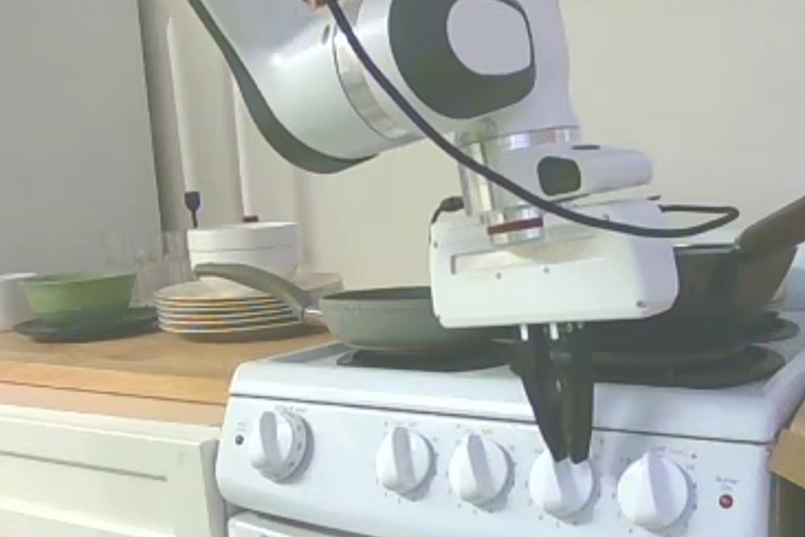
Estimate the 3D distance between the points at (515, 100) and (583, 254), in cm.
10.5
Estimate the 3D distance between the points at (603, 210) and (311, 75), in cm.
19.0
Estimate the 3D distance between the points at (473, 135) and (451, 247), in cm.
10.2
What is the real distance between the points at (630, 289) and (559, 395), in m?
0.105
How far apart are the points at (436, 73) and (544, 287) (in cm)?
16.6
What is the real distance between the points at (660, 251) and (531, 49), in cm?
14.5
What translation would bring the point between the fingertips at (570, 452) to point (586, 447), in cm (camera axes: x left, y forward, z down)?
-1.0, -0.3, -0.4
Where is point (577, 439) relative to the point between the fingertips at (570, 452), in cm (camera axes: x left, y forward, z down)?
-0.4, -1.1, -1.1
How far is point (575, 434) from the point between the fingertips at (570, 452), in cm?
2.0
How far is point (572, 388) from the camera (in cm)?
59.2
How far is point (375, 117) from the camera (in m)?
0.505
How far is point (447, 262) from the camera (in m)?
0.643
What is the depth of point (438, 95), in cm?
48.2
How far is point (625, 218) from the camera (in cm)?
52.0
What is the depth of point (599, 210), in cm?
52.6
